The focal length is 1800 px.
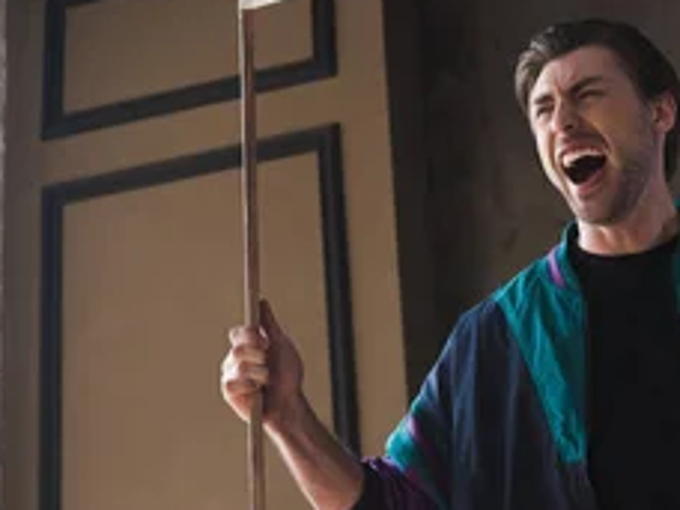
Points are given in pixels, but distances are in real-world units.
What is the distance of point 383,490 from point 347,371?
43.2 inches

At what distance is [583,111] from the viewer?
2.12 m

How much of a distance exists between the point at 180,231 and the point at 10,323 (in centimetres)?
40

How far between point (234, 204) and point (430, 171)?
38 centimetres

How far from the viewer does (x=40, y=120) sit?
3.62 metres

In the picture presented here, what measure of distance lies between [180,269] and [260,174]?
242mm

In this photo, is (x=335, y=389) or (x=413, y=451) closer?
(x=413, y=451)

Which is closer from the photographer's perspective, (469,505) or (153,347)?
(469,505)

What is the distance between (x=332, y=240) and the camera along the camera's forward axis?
127 inches

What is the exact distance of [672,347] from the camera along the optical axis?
6.60ft

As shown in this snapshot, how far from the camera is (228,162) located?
11.1 feet

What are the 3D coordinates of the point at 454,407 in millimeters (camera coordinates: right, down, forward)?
(135, 178, 2122)

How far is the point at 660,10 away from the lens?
3.27 meters

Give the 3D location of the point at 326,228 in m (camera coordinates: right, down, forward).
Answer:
(-0.02, -0.05, 3.25)

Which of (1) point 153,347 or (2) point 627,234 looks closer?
(2) point 627,234

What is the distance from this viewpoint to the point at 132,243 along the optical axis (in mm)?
3459

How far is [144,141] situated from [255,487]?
66.9 inches

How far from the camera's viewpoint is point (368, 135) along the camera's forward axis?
10.7ft

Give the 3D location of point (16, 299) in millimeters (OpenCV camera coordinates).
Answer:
(-623, 85, 3539)

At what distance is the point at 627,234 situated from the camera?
6.95 feet

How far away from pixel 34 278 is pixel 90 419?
0.31 metres
